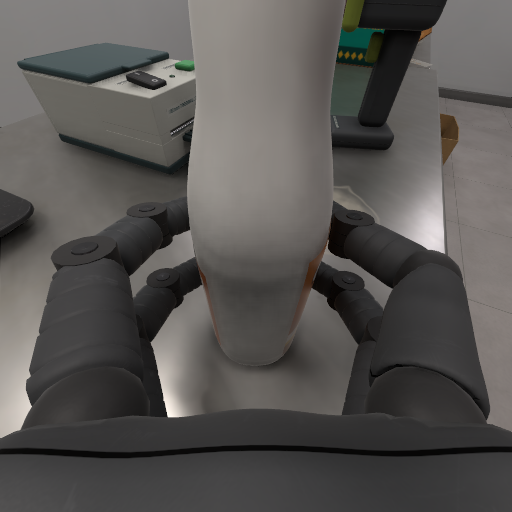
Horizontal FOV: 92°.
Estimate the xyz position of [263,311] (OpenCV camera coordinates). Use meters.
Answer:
(0.003, 0.021, 0.094)

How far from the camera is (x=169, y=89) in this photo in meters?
0.238

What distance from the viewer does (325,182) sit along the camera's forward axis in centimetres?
7.1

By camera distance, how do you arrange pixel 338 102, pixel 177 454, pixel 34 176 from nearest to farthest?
pixel 177 454, pixel 34 176, pixel 338 102

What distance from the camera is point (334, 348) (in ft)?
0.526

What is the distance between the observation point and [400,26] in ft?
0.806

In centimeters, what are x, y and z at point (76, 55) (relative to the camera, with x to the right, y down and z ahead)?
(-20.8, -23.2, 28.3)

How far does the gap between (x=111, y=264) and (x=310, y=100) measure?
7.0 centimetres

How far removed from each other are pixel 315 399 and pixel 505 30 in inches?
165.78

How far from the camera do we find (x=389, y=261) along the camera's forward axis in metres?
0.082

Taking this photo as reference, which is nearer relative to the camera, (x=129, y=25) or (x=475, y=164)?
(x=129, y=25)

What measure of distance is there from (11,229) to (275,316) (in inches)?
9.56

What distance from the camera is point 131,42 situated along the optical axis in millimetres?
1742

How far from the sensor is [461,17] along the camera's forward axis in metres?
2.575

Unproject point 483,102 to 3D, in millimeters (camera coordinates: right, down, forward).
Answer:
(2717, -1834, 2926)

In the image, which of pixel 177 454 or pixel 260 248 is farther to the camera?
pixel 260 248

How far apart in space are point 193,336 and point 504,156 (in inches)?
119.57

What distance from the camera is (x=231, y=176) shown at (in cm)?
6.3

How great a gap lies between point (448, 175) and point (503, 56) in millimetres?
2079

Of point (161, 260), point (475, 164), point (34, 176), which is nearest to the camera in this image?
point (161, 260)

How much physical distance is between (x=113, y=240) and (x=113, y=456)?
0.065 metres

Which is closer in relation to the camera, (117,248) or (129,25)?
(117,248)

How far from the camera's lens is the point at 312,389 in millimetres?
144
